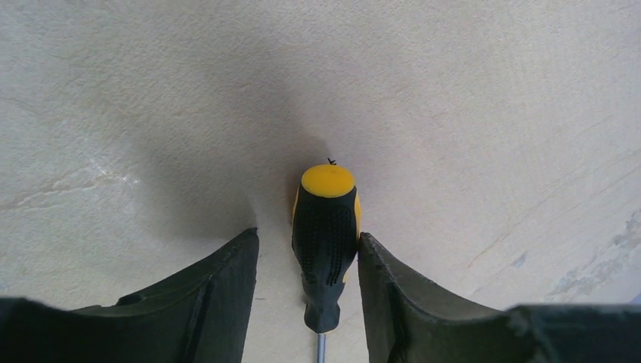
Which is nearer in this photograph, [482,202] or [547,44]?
[547,44]

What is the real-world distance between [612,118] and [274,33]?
24.0 cm

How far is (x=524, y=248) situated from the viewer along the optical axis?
262 mm

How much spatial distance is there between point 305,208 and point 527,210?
0.188 metres

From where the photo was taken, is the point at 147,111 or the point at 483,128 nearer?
the point at 147,111

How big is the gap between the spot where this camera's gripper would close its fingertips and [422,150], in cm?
7.3

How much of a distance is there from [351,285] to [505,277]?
158 millimetres

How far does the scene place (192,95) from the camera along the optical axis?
11.2 centimetres

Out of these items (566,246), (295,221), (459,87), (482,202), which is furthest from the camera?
(566,246)

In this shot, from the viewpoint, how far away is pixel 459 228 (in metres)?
0.212

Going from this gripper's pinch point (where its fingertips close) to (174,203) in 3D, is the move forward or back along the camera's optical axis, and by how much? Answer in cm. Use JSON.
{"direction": "back", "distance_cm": 2.0}

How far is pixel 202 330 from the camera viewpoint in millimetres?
77

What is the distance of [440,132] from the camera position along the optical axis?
0.540 feet

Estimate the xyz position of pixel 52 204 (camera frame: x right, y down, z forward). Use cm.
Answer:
(-9.5, 0.7, 11.1)

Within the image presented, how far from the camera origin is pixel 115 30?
9.5cm

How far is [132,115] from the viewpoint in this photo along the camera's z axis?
0.353ft

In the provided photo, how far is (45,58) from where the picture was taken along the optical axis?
0.092 meters

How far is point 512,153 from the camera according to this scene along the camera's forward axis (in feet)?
0.643

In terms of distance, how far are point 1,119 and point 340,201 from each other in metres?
0.109

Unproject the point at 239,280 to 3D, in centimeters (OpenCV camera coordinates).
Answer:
(-3.0, 3.3, 11.1)

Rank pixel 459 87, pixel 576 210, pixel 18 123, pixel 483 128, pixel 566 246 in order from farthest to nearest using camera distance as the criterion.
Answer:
pixel 566 246, pixel 576 210, pixel 483 128, pixel 459 87, pixel 18 123

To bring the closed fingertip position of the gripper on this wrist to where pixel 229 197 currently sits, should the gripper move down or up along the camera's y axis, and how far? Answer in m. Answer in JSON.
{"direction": "up", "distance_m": 0.019}

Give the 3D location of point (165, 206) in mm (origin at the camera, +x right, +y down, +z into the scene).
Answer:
(-63, 9, 127)

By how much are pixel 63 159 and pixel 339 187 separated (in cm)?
9.4

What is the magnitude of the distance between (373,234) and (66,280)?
14.1 cm

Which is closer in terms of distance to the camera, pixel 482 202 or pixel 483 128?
pixel 483 128

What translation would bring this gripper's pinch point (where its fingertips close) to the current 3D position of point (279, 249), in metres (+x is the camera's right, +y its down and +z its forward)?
(-0.015, 0.008, 0.013)
